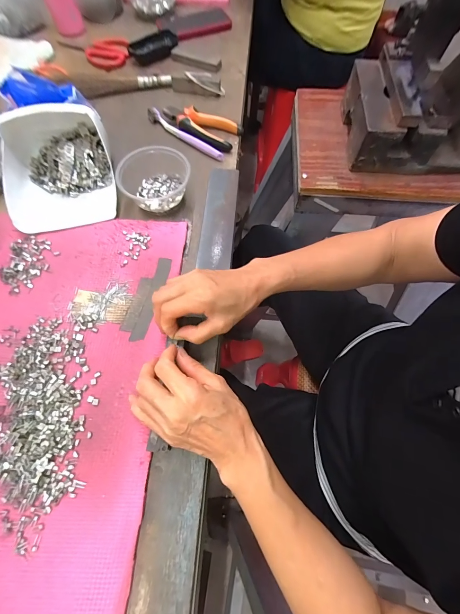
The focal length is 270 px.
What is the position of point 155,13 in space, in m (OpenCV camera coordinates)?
(-0.176, -0.695, 0.643)

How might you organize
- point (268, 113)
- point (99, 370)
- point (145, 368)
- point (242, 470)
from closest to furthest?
point (242, 470)
point (145, 368)
point (99, 370)
point (268, 113)

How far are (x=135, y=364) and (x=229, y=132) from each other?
0.44m

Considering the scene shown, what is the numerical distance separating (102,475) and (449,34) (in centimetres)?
73.2

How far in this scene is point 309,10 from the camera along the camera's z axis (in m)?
0.79

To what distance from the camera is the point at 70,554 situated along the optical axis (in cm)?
26.2

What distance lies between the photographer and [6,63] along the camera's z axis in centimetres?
55.4

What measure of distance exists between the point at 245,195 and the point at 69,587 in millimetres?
1446

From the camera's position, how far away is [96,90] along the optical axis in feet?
1.75

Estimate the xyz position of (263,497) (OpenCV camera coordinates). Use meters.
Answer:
(0.031, 0.173, 0.248)

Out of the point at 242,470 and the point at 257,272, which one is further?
the point at 257,272

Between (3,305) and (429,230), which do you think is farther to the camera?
(3,305)

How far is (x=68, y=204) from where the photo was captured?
1.415ft

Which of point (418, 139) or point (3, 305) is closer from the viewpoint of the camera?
point (3, 305)

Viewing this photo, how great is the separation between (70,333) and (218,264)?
21.5 cm

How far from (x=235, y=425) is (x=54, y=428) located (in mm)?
203

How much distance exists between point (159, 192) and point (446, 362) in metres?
0.43

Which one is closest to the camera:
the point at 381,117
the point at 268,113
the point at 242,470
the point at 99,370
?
the point at 242,470

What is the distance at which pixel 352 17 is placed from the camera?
80.4cm

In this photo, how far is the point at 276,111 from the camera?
112.1 centimetres

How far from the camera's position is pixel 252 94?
1458 mm

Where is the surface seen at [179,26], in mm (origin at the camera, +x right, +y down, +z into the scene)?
(-124, -685, 665)

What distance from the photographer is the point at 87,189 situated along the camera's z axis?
438mm
